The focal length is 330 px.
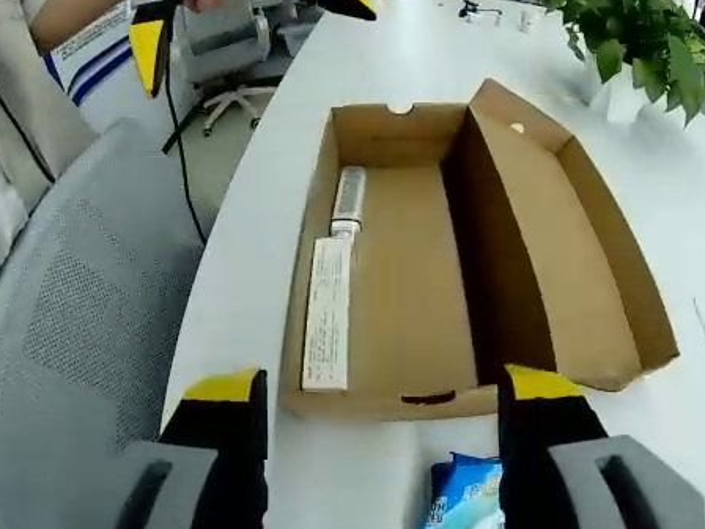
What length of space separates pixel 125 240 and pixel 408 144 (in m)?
0.33

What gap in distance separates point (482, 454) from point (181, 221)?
1.213 feet

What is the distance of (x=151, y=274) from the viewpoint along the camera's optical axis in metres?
0.31

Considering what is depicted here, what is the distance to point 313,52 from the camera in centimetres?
67.2

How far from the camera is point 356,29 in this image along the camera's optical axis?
0.78 metres

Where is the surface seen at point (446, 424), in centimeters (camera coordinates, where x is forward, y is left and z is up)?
(22.4, -6.8, -12.3)

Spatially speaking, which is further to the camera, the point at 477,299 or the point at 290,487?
the point at 477,299

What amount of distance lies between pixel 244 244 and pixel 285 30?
2369 mm

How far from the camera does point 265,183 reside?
0.40 metres

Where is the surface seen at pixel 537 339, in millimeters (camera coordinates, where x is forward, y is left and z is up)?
(180, -113, -50)

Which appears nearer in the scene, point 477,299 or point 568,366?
point 568,366

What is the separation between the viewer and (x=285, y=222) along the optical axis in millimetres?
357

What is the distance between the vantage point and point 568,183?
1.074 ft

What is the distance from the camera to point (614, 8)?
262 mm

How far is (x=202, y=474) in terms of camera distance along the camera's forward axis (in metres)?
0.06

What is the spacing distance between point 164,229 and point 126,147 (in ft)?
0.33

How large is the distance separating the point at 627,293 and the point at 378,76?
21.71 inches

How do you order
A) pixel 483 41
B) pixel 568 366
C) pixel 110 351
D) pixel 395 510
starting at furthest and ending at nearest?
pixel 483 41 > pixel 110 351 > pixel 395 510 > pixel 568 366

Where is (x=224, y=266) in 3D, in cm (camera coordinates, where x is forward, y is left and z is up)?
(32.9, 13.4, -0.5)

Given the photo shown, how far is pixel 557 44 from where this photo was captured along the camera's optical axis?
691 millimetres

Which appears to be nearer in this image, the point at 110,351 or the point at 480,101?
the point at 110,351

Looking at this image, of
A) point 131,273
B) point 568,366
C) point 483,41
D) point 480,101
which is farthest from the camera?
point 483,41

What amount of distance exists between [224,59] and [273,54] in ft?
1.95
